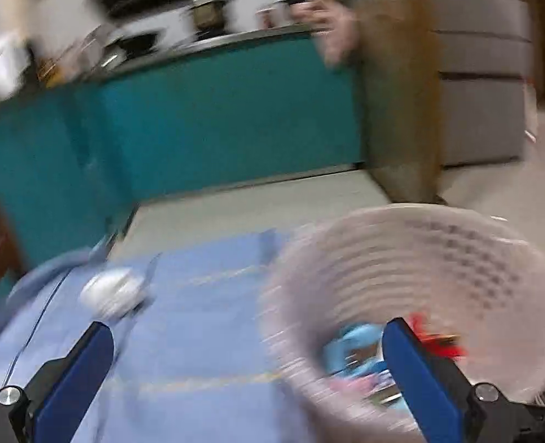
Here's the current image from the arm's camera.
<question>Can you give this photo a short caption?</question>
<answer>A tipped white basket holding colourful items lies on a blue surface in front of a teal counter.</answer>
<question>If I'm looking through this camera, how far away is the spot at (295,205)?</question>
<answer>The camera sees the spot at (295,205) at a depth of 5.0 ft.</answer>
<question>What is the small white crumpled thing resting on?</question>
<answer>A blue surface</answer>
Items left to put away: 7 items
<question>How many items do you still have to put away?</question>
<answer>I still have 7 items to put away.</answer>
<question>I'm trying to figure out if the spot at (354,267) or the point near (475,65) is closer to the camera. Which?</question>
<answer>Comparing how far the spot at (354,267) and the point near (475,65) are from the camera, the nearer is the spot at (354,267).</answer>
<question>What's the distance to the spot at (407,62) from the camera position?</question>
<answer>In this image, the depth of the spot at (407,62) is roughly 3.2 ft.</answer>
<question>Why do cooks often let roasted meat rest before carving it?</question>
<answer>So it keeps its juices</answer>
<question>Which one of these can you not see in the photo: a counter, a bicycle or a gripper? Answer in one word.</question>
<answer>Bicycle</answer>
